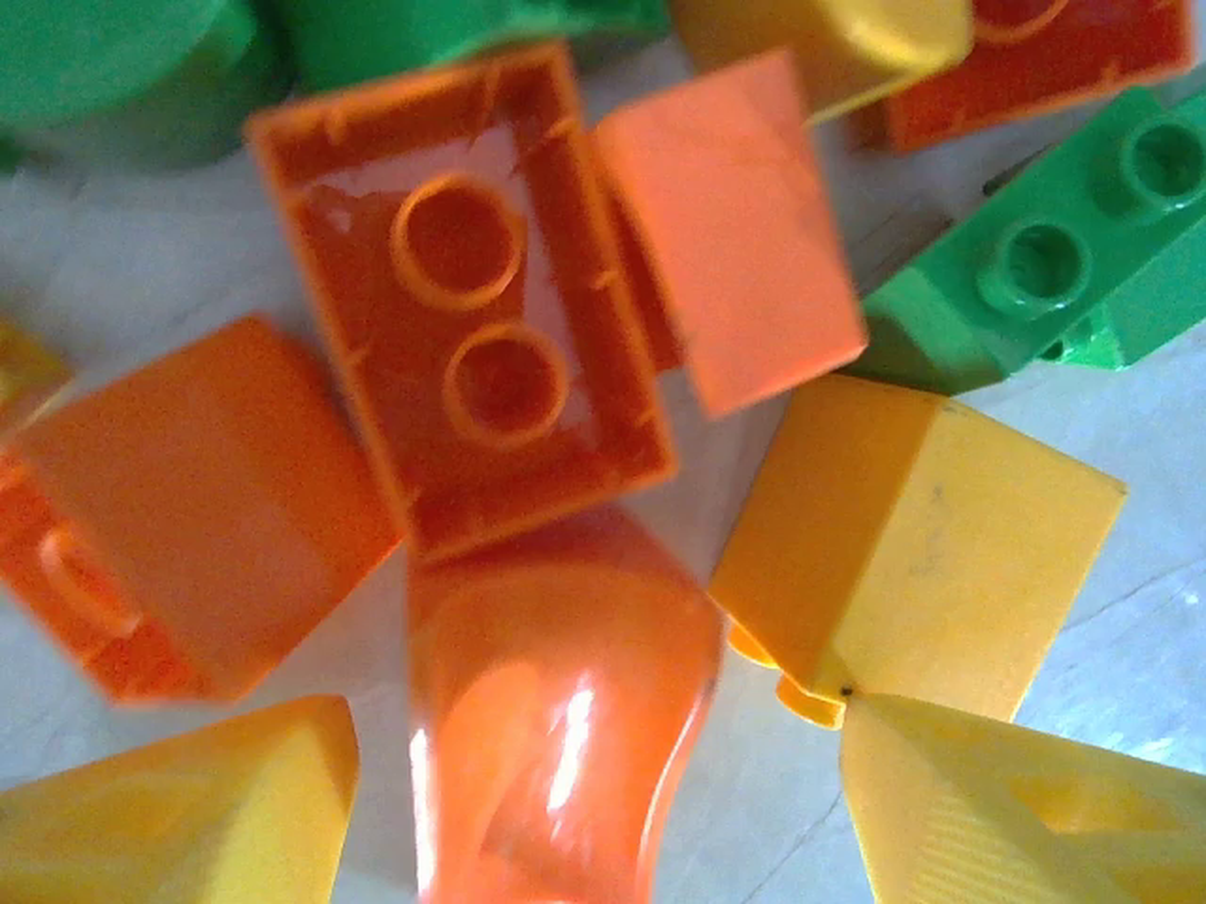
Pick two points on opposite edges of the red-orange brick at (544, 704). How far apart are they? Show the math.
Actual span: about 3.3 cm
Opposite edges: (411, 704), (709, 704)
Apparent span = 709 - 411 = 298 px
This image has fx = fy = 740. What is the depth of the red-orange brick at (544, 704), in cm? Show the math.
Distance = focal length * actual span / apparent span = 740 * 3.3 / 298 = 8.2 cm
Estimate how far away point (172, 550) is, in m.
0.07
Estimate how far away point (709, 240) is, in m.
0.07
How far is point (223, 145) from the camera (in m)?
0.08
